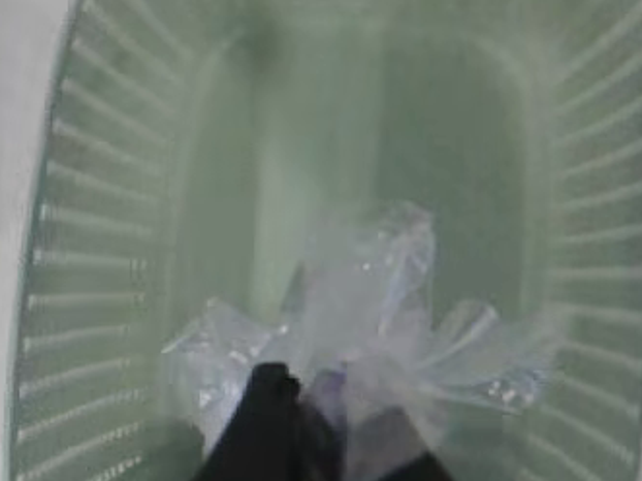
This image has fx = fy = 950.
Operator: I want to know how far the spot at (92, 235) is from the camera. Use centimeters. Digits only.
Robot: 28.2
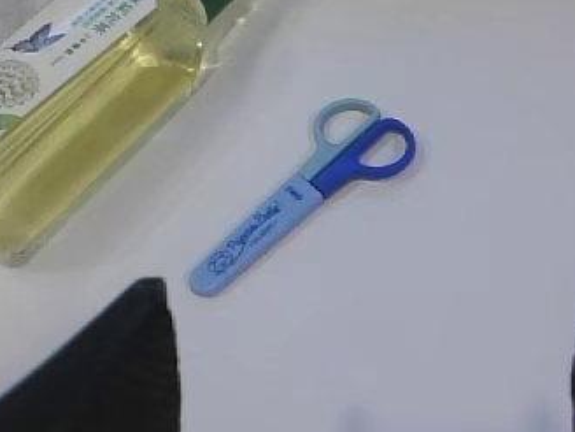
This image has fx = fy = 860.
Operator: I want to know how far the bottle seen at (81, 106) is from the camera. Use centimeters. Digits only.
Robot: 37.9
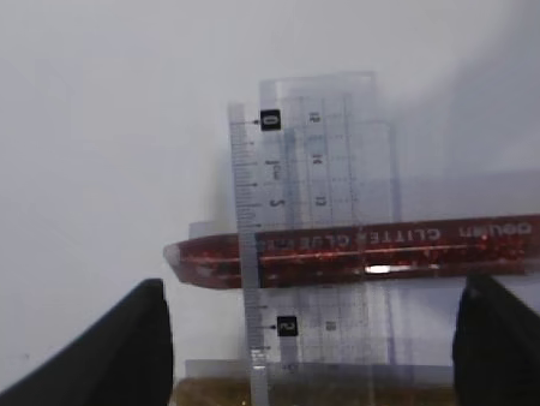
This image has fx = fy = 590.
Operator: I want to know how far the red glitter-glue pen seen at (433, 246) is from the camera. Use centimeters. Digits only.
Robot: 14.0
